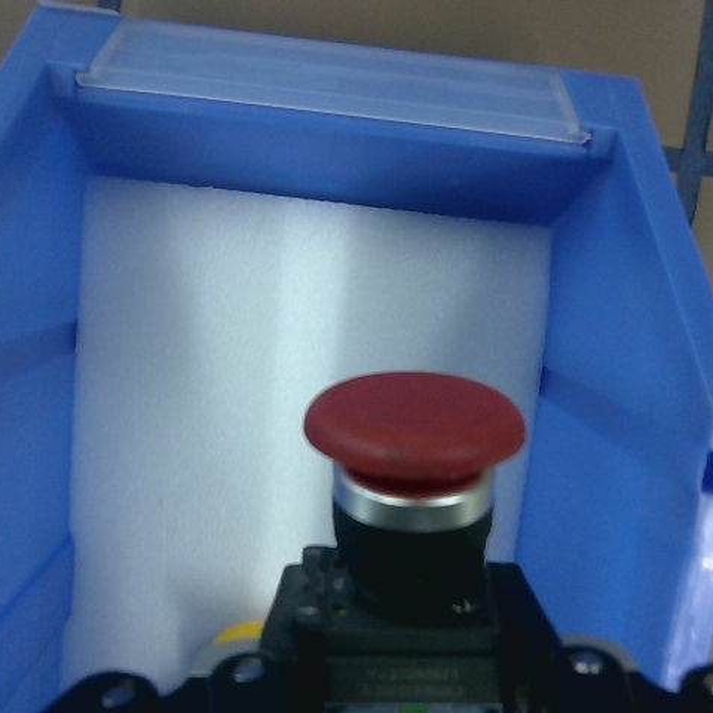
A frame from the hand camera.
- how wide the red-capped button is?
- Approximately 43 mm.
- Please tell me the depth of the white foam as seen from the camera.
- The camera is 256 mm from the white foam.
- Find the distance between the red-capped button and the camera.
- Roughly 128 mm.
